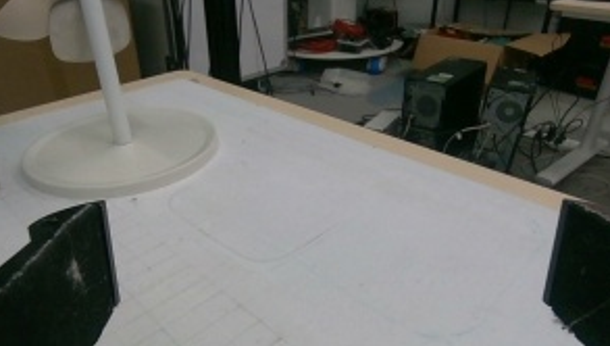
Looking from the camera, how much further away is the point at column 400, row 19 than the point at column 142, row 59 (m)? A rough figure will do. Tell me briefly.
Answer: Roughly 1.0 m.
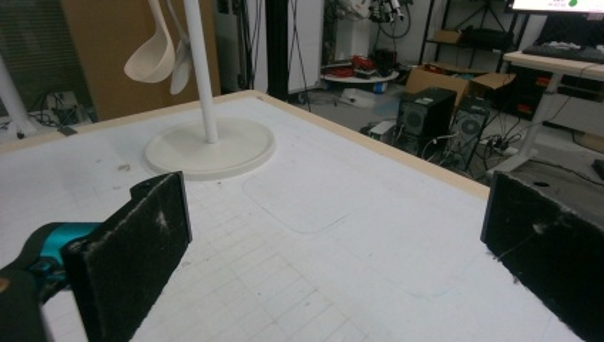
Looking from the camera, how much further away is the point at column 459, row 63 than the point at column 57, row 111 (m)? A rough figure will do. Tell me briefly.
Answer: Roughly 1.0 m.
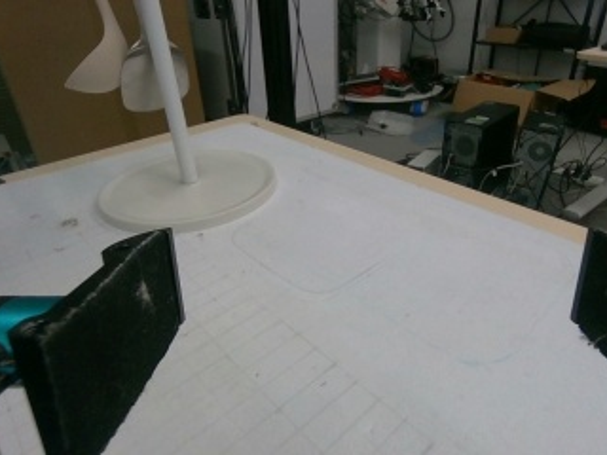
Looking from the camera, how much further away is the point at column 471, row 97 than the point at column 184, row 245 (m)? A rough figure will do. Tell me briefly.
Answer: Roughly 2.0 m.
